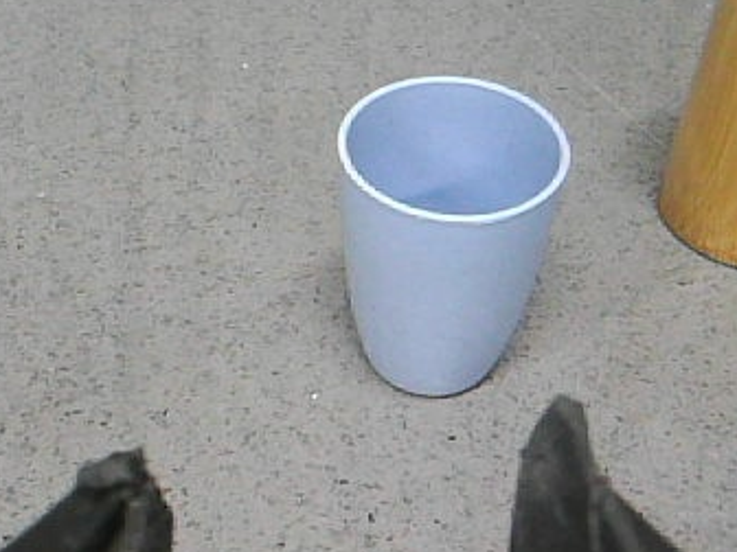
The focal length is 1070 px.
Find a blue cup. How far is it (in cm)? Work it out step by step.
Pixel: (457, 163)
Opposite edges: (454, 77), (454, 393)
Apparent span = 393 - 77 = 316 px
Physical span: about 11.9 cm
Distance = focal length * physical span / apparent span = 1070 * 11.9 / 316 = 40.3 cm
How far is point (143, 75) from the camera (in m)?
0.57
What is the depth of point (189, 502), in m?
0.39
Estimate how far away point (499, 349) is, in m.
0.41
